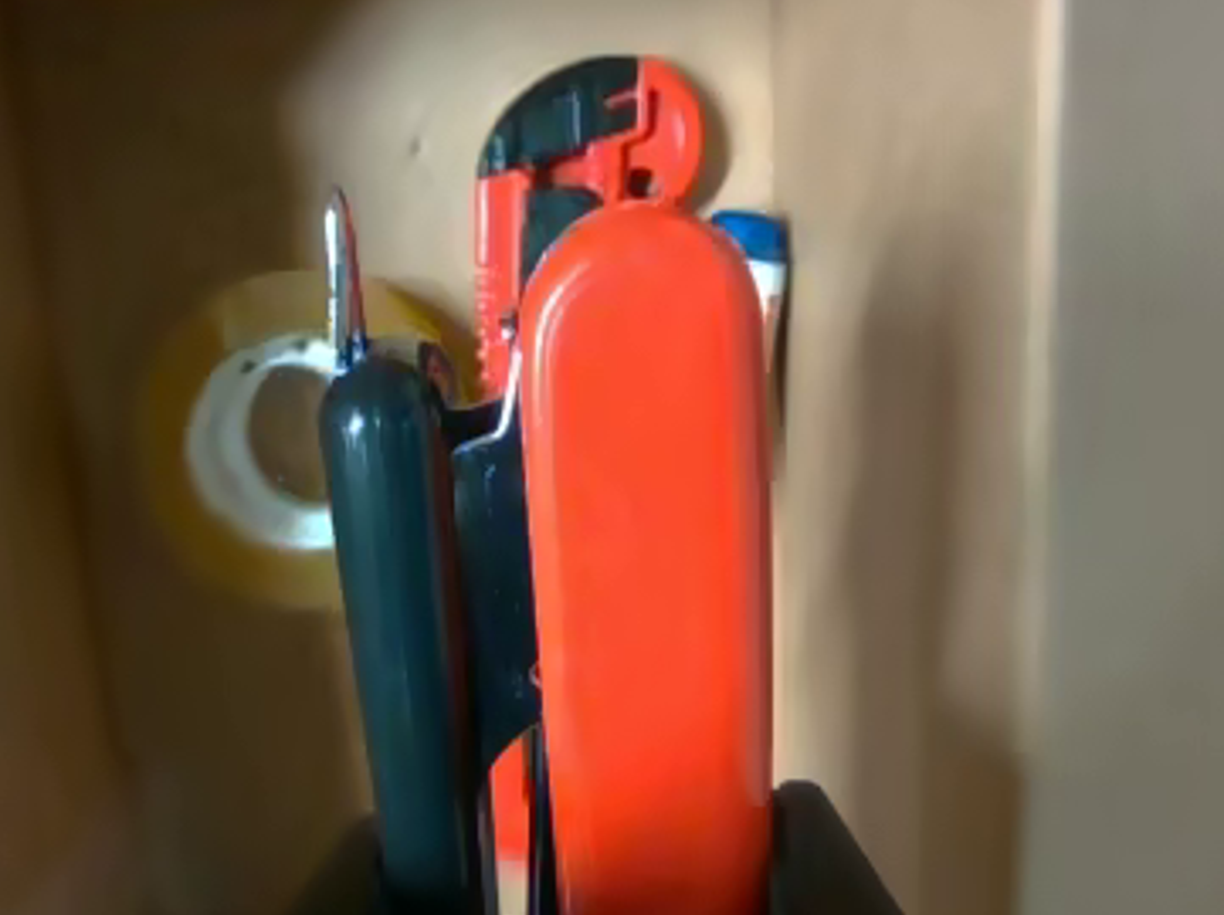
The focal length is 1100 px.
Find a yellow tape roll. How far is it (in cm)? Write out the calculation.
Pixel: (239, 374)
Edges: (231, 291), (240, 595)
Size in pixels = √((240 - 231)² + (595 - 291)²) = 304 px
True size ≈ 5.5 cm
Distance from the camera = focal length × true size / size in pixels = 1100 × 5.5 / 304 = 19.9 cm
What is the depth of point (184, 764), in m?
0.216
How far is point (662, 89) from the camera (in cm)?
18.3
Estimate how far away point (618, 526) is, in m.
0.069
